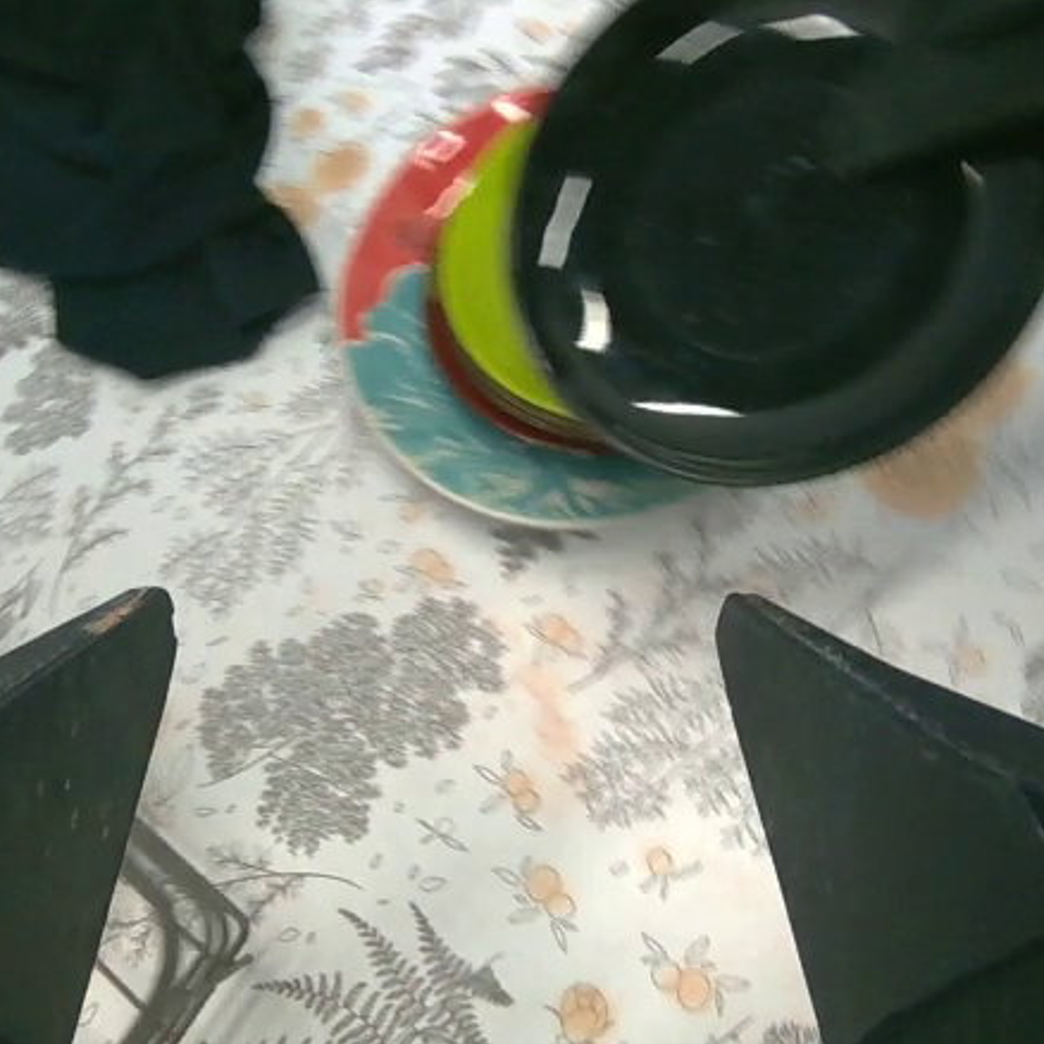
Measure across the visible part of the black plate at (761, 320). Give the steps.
Real size ≈ 14.2 cm
Edges: (631, 8), (935, 420)
Size in pixels = √((935 - 631)² + (420 - 8)²) = 512 px
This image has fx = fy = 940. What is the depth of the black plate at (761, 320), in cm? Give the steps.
Depth = focal length · real size / size in pixels = 940 · 14.2 / 512 = 26.1 cm
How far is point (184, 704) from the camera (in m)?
0.393
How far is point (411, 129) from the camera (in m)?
0.466
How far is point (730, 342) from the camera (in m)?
0.277
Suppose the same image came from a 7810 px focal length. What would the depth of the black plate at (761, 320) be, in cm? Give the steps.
Depth = focal length · real size / size in pixels = 7810 · 14.2 / 512 = 216.6 cm
